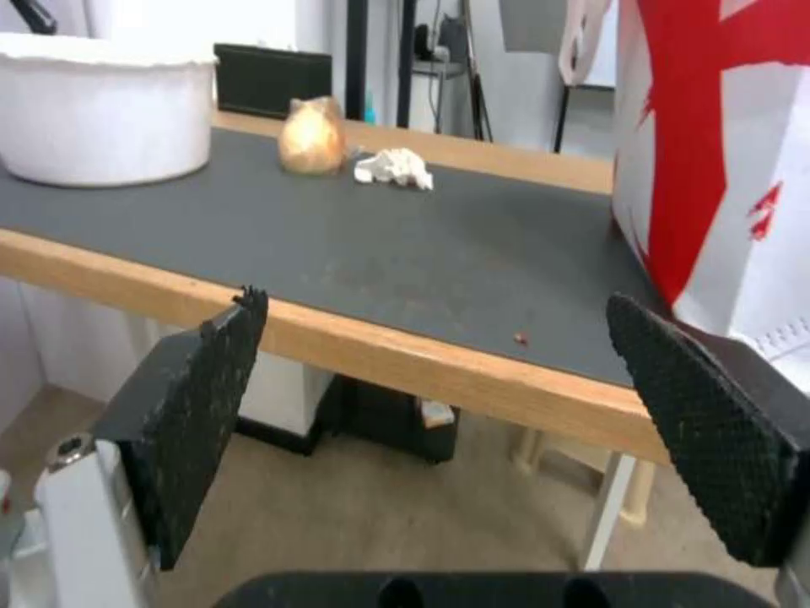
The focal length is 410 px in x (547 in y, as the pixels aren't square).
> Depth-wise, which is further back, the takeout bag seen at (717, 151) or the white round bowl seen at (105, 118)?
I think the white round bowl.
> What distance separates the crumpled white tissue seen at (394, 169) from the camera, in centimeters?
About 50.0 centimeters.
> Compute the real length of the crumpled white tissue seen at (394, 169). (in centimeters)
It's about 8.8 centimeters long.
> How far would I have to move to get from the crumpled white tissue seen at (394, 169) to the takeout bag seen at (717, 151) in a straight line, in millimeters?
approx 335 millimeters
